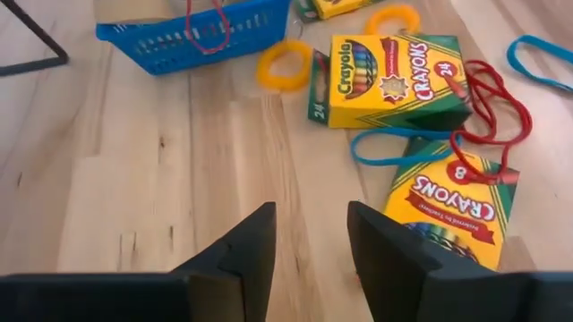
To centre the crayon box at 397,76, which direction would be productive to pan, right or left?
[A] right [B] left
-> A
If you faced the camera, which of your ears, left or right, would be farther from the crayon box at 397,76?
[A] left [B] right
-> B
